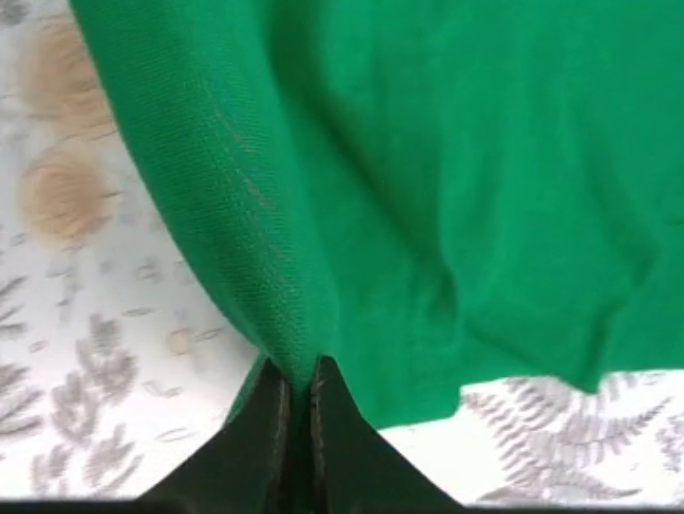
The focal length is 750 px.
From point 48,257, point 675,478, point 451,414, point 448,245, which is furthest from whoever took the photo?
point 675,478

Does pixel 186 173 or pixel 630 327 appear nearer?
pixel 186 173

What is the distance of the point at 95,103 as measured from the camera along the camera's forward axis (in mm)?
248

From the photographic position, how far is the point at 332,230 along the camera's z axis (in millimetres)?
263

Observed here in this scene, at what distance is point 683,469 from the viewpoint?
334mm

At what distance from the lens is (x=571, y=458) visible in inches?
12.47

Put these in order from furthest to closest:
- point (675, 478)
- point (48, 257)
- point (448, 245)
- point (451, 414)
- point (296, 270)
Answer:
point (675, 478)
point (451, 414)
point (448, 245)
point (48, 257)
point (296, 270)

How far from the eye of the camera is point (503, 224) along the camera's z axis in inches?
11.00

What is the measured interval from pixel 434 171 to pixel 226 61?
127 millimetres

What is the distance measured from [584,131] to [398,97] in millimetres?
78

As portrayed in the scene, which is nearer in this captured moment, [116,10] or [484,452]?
[116,10]

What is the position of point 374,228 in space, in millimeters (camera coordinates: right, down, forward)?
(11, -10, 267)

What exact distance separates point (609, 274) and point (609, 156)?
1.81 inches

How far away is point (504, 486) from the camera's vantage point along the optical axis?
310 mm

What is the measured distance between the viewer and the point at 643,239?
30.0 centimetres

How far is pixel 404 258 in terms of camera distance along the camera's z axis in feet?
0.885

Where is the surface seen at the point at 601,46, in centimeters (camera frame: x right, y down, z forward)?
(9.9, -8.0, 29.0)

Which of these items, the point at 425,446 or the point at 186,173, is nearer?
the point at 186,173

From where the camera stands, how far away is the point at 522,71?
281 millimetres

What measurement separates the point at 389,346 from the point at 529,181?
0.082 meters

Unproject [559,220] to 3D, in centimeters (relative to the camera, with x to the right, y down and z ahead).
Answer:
(8.4, -1.4, 29.1)

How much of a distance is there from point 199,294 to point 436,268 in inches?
3.37

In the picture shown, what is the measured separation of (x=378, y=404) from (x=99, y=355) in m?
0.102
